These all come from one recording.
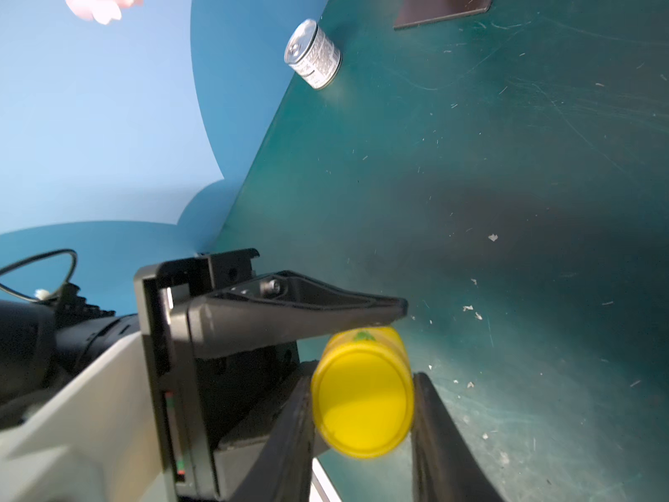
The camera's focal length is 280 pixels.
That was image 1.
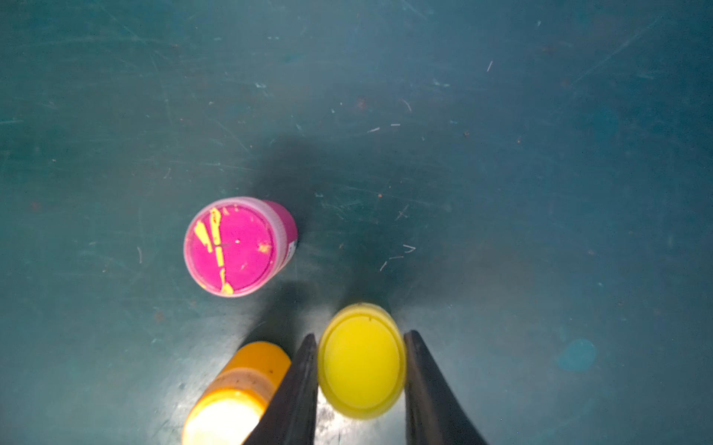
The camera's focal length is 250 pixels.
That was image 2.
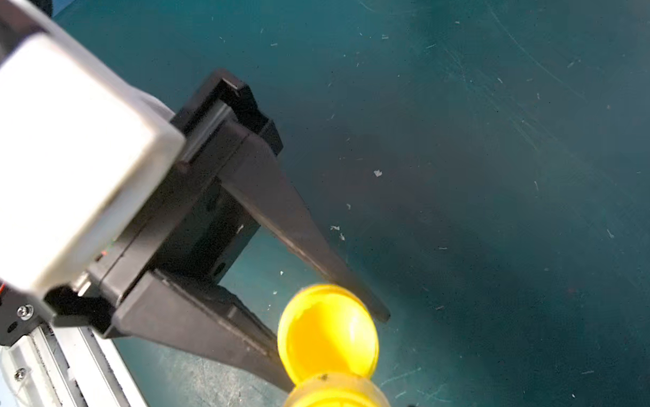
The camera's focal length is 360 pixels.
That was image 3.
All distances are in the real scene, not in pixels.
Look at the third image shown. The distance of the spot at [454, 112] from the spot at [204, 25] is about 0.310 m.
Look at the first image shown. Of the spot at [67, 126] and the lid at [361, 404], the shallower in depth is the lid at [361, 404].
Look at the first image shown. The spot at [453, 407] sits 0.221 m from the camera.
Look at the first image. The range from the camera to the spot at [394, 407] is 0.082 m.
